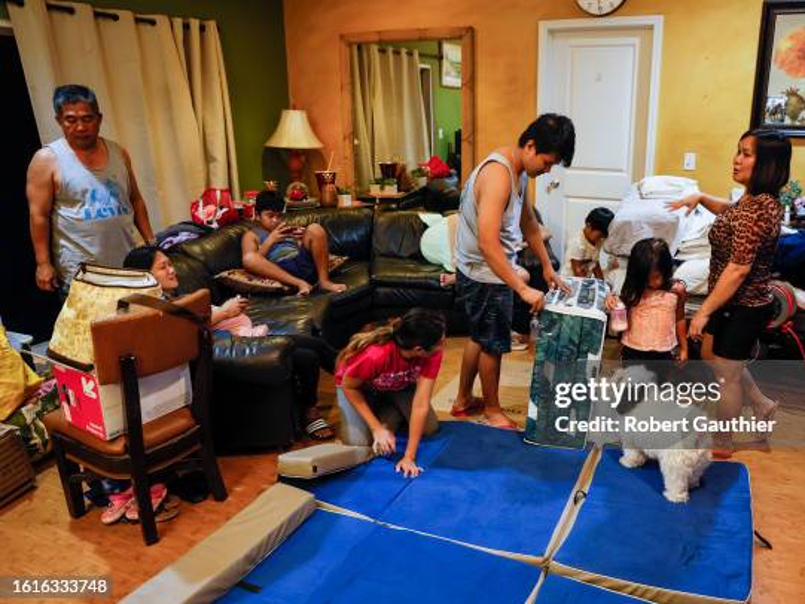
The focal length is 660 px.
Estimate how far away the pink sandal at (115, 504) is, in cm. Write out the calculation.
Edges: (123, 490), (110, 524)
Actual size ~ 13.7 cm
Size in the image = sqrt((123 - 110)**2 + (524 - 490)**2) = 36 px
Depth = focal length * actual size / size in the image = 660 * 13.7 / 36 = 251.2 cm
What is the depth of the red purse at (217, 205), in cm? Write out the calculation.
Edges: (190, 208), (238, 208)
Actual size ~ 30.7 cm
Size in the image = 238 - 190 = 48 px
Depth = focal length * actual size / size in the image = 660 * 30.7 / 48 = 422.1 cm
